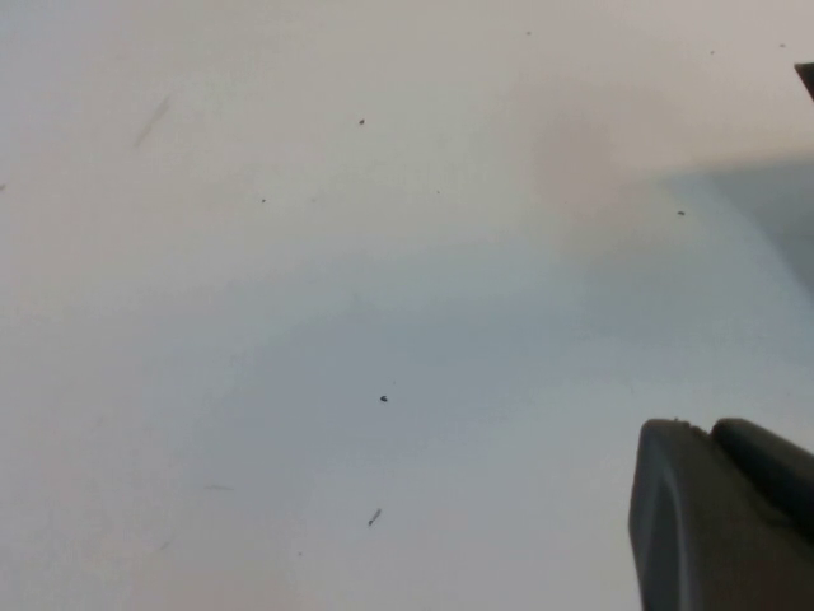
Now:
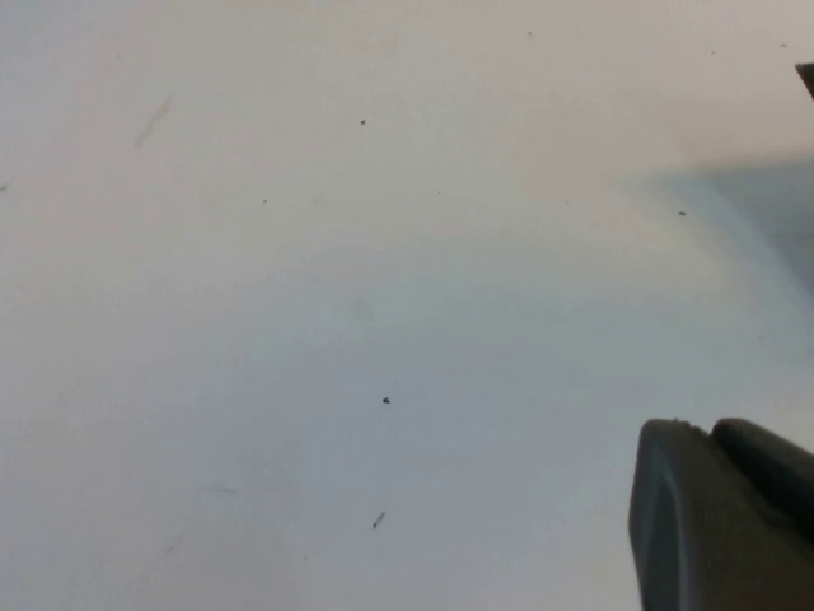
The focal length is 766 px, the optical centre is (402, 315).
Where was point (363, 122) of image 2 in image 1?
[361, 122]
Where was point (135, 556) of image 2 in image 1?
[128, 554]
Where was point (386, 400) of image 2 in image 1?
[383, 398]
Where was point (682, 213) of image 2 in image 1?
[681, 213]
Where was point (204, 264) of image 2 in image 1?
[201, 262]
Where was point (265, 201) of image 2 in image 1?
[262, 200]
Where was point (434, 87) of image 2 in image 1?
[433, 87]
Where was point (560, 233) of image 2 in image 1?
[558, 233]
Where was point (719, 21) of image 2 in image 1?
[718, 22]
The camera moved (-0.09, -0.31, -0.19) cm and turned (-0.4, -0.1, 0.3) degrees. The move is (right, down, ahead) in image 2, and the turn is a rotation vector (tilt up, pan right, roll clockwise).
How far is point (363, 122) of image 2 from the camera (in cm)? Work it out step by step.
Match in image 1: (361, 122)
Lens distortion: small
Corrected for the turn = (361, 122) rotated by (0.4, 0.1, -0.3) degrees = (361, 117)
Shift in y = 117 - 122 = -5 px, too small to triangulate
Depth ~ 48.4 cm
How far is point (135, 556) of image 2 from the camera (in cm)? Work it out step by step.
Match in image 1: (128, 554)
Lens distortion: small
Corrected for the turn = (128, 554) rotated by (0.4, 0.1, -0.3) degrees = (131, 549)
Shift in y = 549 - 556 = -7 px, too small to triangulate
Depth ~ 28.6 cm
